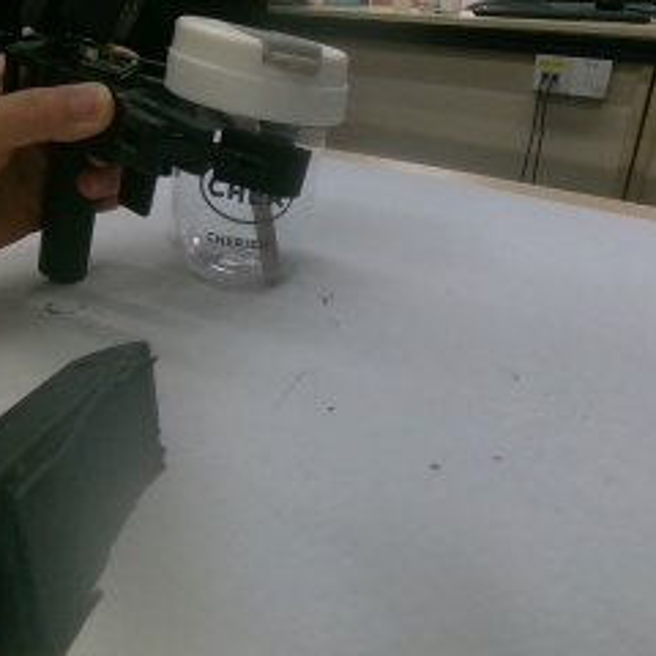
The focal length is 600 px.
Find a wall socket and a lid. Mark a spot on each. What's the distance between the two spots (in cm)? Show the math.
Wall socket: at (583, 75), depth: about 135.0 cm
Lid: at (266, 75), depth: about 24.2 cm
Gap across the image: about 71.2 cm
Depth gap = 135.0 - 24.2 = 110.8 cm
Total distance = sqrt(gap across the image^2 + depth gap^2) = sqrt(71.2^2 + 110.8^2) = 131.7 cm
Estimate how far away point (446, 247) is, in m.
0.360
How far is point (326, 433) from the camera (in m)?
0.212
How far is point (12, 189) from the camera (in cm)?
27.8
